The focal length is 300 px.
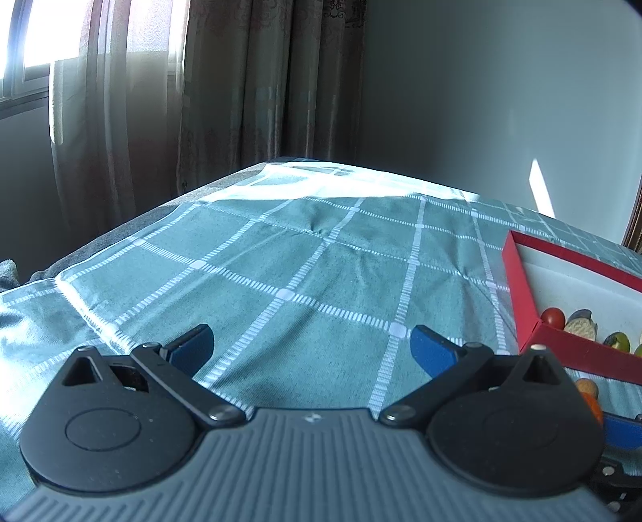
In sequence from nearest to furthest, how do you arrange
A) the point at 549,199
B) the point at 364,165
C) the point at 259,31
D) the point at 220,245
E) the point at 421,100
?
1. the point at 220,245
2. the point at 259,31
3. the point at 549,199
4. the point at 421,100
5. the point at 364,165

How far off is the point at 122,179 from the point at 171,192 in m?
0.148

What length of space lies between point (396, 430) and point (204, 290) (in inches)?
7.89

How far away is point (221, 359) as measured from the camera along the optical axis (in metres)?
0.168

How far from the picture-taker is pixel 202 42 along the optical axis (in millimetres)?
616

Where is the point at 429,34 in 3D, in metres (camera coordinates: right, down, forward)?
(0.465, -0.868, 0.878)

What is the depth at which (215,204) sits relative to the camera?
0.380 meters

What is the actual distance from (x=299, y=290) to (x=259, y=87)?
70.8cm

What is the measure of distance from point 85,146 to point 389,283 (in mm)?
685

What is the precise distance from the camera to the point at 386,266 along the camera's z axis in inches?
11.03

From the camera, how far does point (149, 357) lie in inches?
3.20

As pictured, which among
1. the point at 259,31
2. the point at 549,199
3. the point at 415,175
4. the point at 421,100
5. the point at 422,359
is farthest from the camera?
the point at 415,175

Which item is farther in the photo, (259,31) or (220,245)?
(259,31)

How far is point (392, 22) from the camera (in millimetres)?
937

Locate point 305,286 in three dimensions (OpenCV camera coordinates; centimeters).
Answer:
(-0.5, 2.6, 24.4)

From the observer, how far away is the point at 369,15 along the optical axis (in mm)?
969

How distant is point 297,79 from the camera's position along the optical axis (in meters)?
0.852

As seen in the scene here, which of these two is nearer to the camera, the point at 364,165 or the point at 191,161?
the point at 191,161

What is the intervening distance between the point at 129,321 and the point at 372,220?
296 mm

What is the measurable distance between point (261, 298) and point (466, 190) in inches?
42.52

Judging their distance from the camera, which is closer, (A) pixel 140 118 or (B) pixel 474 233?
(B) pixel 474 233

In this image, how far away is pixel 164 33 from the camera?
528 mm

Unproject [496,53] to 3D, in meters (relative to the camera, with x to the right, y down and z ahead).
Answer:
(0.682, -0.741, 0.760)
